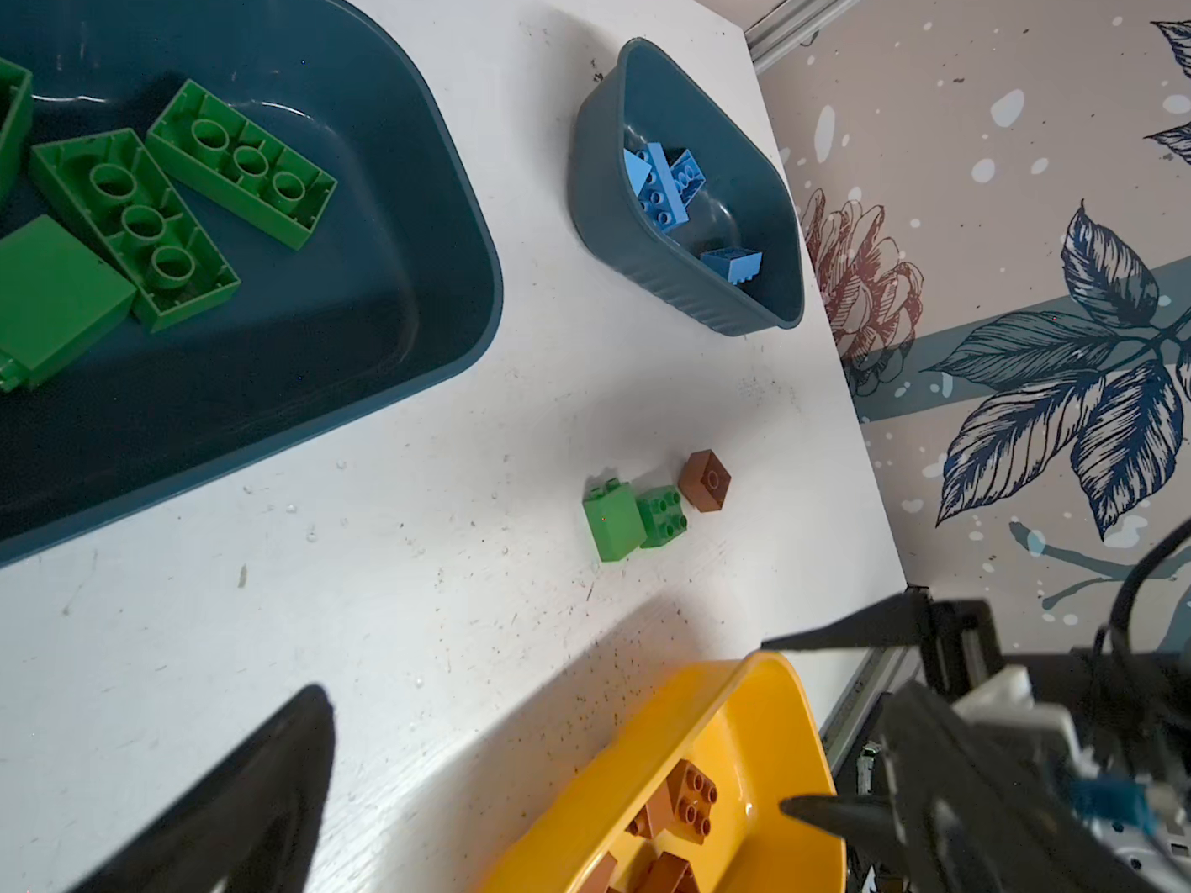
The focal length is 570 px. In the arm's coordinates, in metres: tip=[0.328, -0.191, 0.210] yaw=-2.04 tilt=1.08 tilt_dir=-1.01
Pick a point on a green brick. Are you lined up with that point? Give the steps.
Green brick: at (26, 304)
Spot straight below the gripper: (255, 672)
Gap right in the picture ≈ -0.094 m
Gap up in the picture ≈ 0.100 m
Picture right, in the arm's axes = (cos(yaw), sin(yaw)) = (cos(-2.04), sin(-2.04)) = (-0.452, -0.892)
Picture up, in the arm's axes = (-sin(yaw), cos(yaw)) = (0.892, -0.452)
Move = gap right · picture right + gap up · picture up = -0.094 · (-0.452, -0.892) + 0.100 · (0.892, -0.452) = (0.132, 0.039) m
Goal = tip + move = (0.328, -0.191) + (0.132, 0.039) = (0.460, -0.152) m
Distance to move = √(0.132² + 0.039²) = 0.138 m
Lined up (within 0.02 m)? 0.138 ≥ 0.02, so no
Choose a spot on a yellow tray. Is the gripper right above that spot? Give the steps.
Yellow tray: at (743, 731)
Spot straight below the gripper: (255, 672)
Gap right in the picture ≈ 0.312 m
Gap up in the picture ≈ -0.047 m
Picture right, in the arm's axes = (cos(yaw), sin(yaw)) = (cos(-2.04), sin(-2.04)) = (-0.452, -0.892)
Picture up, in the arm's axes = (-sin(yaw), cos(yaw)) = (0.892, -0.452)
Move = gap right · picture right + gap up · picture up = 0.312 · (-0.452, -0.892) + (-0.047) · (0.892, -0.452) = (-0.183, -0.257) m
Goal = tip + move = (0.328, -0.191) + (-0.183, -0.257) = (0.145, -0.448) m
Distance to move = √((-0.183)² + (-0.257)²) = 0.315 m
Lined up (within 0.02 m)? 0.315 ≥ 0.02, so no
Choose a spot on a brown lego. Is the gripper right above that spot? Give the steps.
Brown lego: at (705, 479)
Spot straight below the gripper: (255, 672)
Gap right in the picture ≈ 0.270 m
Gap up in the picture ≈ 0.112 m
Picture right, in the arm's axes = (cos(yaw), sin(yaw)) = (cos(-2.04), sin(-2.04)) = (-0.452, -0.892)
Picture up, in the arm's axes = (-sin(yaw), cos(yaw)) = (0.892, -0.452)
Move = gap right · picture right + gap up · picture up = 0.270 · (-0.452, -0.892) + 0.112 · (0.892, -0.452) = (-0.022, -0.291) m
Goal = tip + move = (0.328, -0.191) + (-0.022, -0.291) = (0.306, -0.482) m
Distance to move = √((-0.022)² + (-0.291)²) = 0.292 m
Lined up (within 0.02 m)? 0.292 ≥ 0.02, so no
